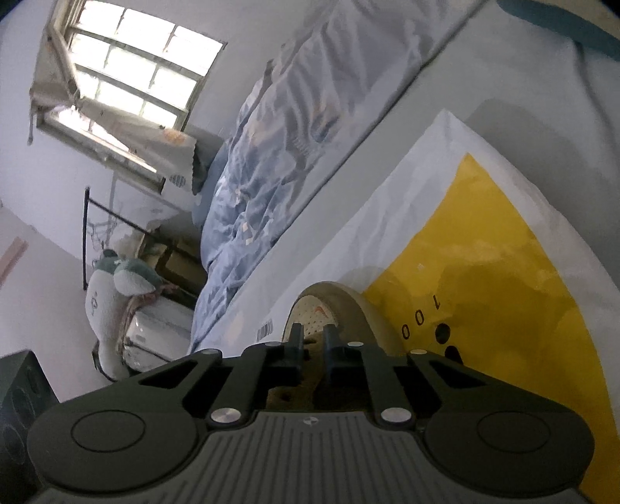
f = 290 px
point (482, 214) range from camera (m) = 0.136
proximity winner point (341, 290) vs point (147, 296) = point (341, 290)
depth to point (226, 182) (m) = 1.061
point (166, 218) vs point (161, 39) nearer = point (161, 39)
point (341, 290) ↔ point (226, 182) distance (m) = 0.989
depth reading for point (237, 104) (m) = 1.155
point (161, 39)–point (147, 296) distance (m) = 1.355
